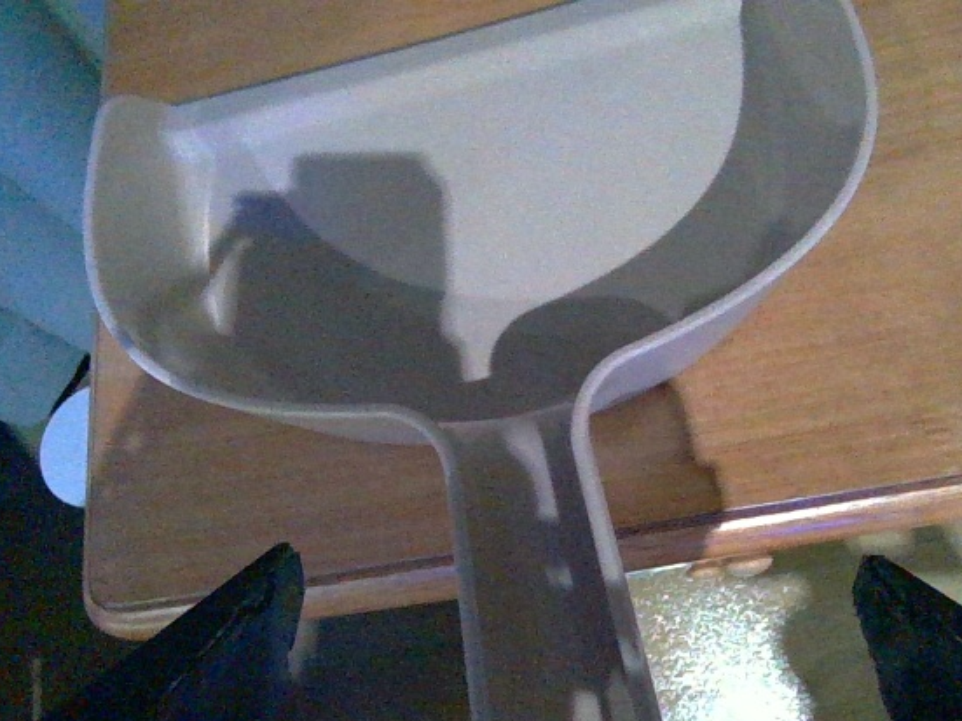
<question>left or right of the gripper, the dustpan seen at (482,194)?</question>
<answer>left</answer>
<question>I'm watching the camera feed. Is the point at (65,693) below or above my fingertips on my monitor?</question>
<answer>below</answer>
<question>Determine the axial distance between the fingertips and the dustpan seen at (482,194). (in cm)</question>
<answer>16.3</answer>
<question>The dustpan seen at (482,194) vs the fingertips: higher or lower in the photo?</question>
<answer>higher</answer>
